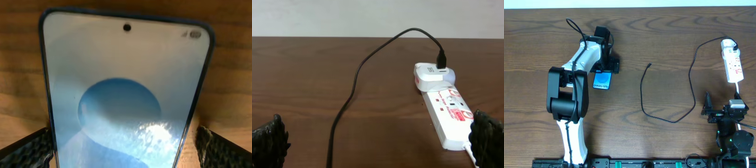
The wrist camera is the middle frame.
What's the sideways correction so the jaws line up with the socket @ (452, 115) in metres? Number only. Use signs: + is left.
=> -0.122
